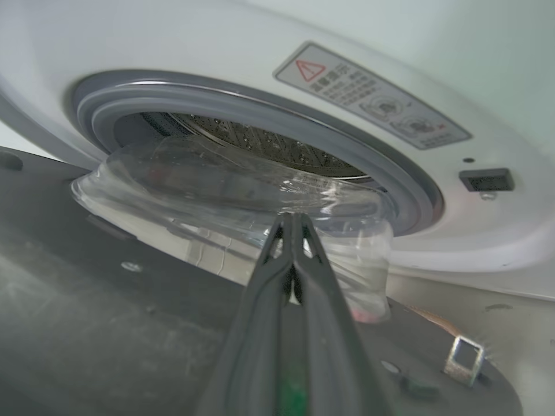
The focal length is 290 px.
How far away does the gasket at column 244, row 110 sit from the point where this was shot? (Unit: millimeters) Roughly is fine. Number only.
149

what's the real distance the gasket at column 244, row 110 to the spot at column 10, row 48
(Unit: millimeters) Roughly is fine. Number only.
147

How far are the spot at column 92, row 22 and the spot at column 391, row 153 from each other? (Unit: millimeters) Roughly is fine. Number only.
159

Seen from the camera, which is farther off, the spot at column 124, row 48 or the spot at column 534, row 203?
spot at column 534, row 203

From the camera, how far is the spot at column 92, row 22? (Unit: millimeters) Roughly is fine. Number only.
126

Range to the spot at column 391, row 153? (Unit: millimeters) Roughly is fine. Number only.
157

